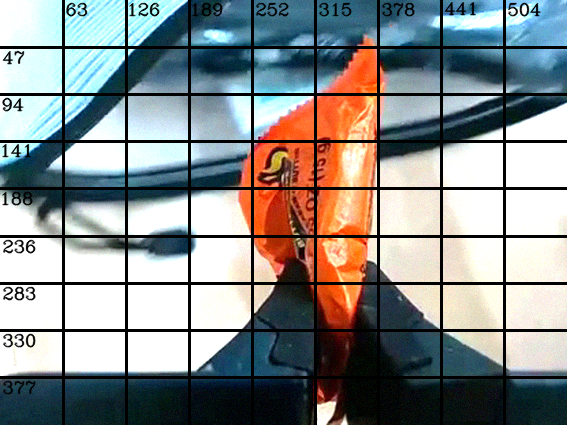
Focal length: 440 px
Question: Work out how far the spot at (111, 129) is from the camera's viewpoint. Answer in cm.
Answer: 19.0

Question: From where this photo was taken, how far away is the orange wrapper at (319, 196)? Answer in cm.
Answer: 9.0

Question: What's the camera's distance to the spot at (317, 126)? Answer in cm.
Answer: 9.8

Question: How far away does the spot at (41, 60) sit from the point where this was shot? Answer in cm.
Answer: 14.3

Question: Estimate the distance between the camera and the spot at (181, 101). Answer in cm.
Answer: 18.9

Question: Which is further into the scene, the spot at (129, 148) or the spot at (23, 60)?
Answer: spot at (129, 148)

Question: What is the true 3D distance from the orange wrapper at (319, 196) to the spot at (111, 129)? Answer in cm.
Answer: 13.2

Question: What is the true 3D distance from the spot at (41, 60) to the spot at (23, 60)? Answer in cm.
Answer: 0.6

